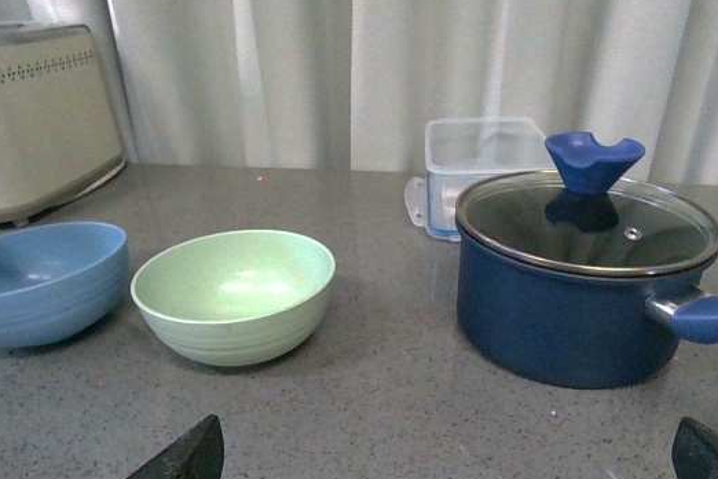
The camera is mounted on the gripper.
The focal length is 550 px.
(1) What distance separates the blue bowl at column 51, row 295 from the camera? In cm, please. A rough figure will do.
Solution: About 34 centimeters
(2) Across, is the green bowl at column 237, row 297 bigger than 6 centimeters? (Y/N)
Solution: Y
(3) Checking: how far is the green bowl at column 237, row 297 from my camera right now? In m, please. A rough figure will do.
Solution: About 0.43 meters
